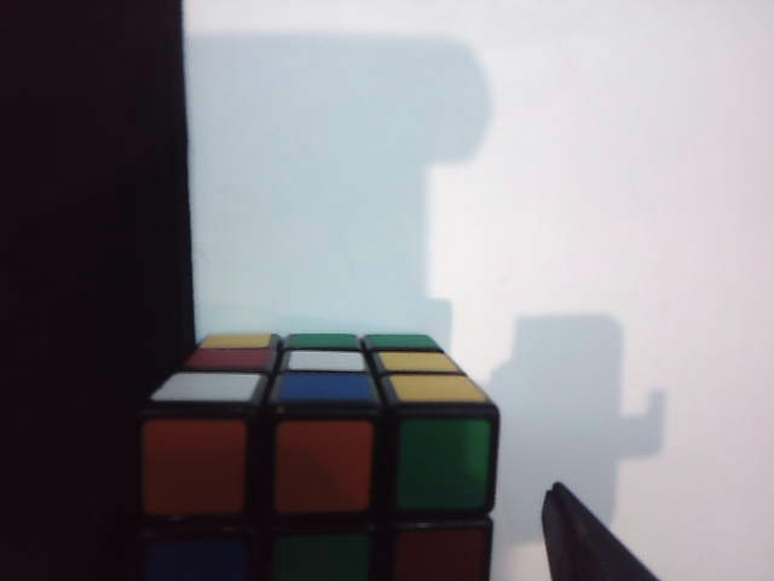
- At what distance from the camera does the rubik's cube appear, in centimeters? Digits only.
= 8.5
